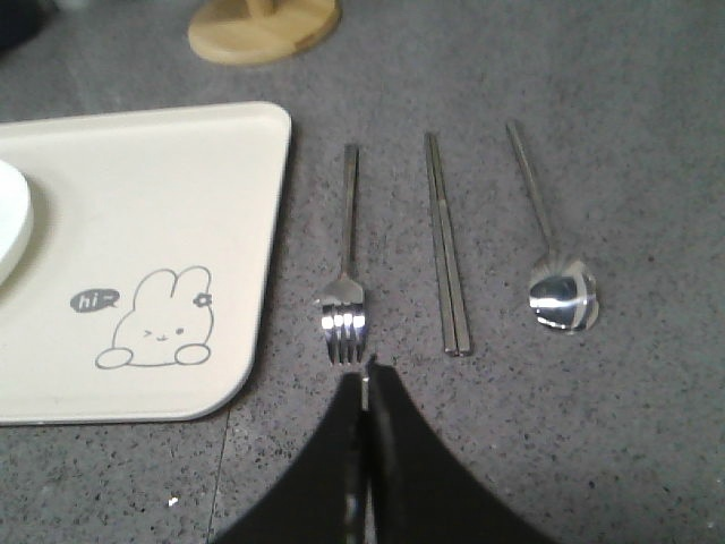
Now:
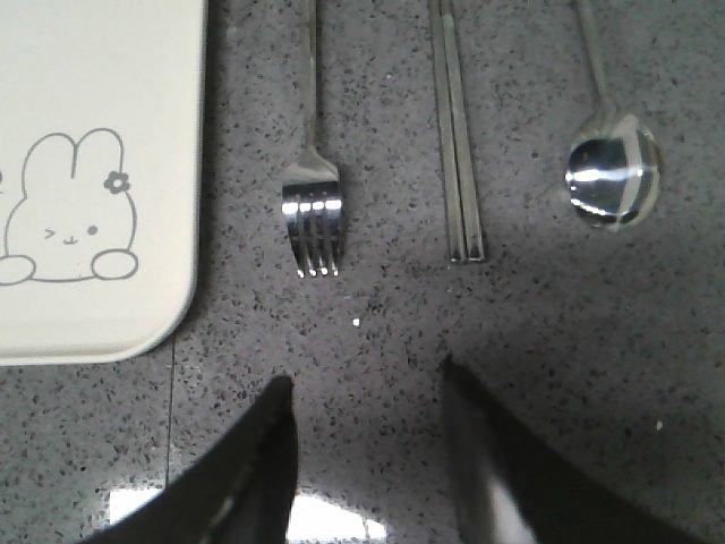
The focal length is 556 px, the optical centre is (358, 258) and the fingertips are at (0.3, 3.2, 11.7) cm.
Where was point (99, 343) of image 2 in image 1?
[172, 409]
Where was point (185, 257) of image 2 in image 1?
[246, 349]
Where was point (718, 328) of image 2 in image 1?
[656, 403]
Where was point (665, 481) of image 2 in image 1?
[625, 524]
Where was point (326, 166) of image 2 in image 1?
[355, 287]
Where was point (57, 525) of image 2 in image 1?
out of view
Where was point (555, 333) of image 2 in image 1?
[528, 407]
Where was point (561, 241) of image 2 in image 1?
[529, 342]
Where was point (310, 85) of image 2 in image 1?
[346, 241]
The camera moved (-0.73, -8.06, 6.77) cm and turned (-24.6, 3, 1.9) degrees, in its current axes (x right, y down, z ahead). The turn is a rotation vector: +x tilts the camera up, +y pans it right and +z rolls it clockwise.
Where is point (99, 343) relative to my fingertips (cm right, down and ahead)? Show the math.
Match in image 1: (172, 409)
Lens distortion: small
Without the rotation = (172, 409) rotated by (24.6, -3, -1.9) degrees = (145, 173)
Parallax in y = 173 - 343 = -170 px
Pixels from centre = 173 - 258 = -85 px
Depth = (focal length × move down - pixels from centre × move ahead) / parallax = (556 × (-8.06) - (-85) × 6.77) / (-170) = (-4481.36 - (-575.45)) / (-170) = -3905.91 / (-170) = 23.0 cm
Right of the camera = (x - centre x) × depth / focal length = (99 - 358) × 23.0 / 556 = -10.7 cm
Down from the camera = (y - centre y) × depth / focal length = (343 - 258) × 23.0 / 556 = 3.5 cm
Offset = (right, down, depth) - fingertips = (-10.7, 3.5, 23.0) - (0.3, 3.2, 11.7) = (-11.0, 0.3, 11.3) cm
Between the fingers? no
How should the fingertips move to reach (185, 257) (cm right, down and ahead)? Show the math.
Match in image 1: (246, 349)
Lens distortion: small
Without the rotation = (246, 349) rotated by (24.6, -3, -1.9) degrees = (211, 110)
Parallax in y = 110 - 257 = -147 px
Pixels from centre = 110 - 258 = -148 px
Depth = (focal length × move down - pixels from centre × move ahead) / parallax = (556 × (-8.06) - (-148) × 6.77) / (-147) = (-4481.36 - (-1001.96)) / (-147) = -3479.4 / (-147) = 23.7 cm
Right of the camera = (x - centre x) × depth / focal length = (185 - 358) × 23.7 / 556 = -7.4 cm
Down from the camera = (y - centre y) × depth / focal length = (257 - 258) × 23.7 / 556 = 0.0 cm
Offset = (right, down, depth) - fingertips = (-7.4, 0.0, 23.7) - (0.3, 3.2, 11.7) = (-7.7, -3.2, 12.0) cm
Between the fingers? no
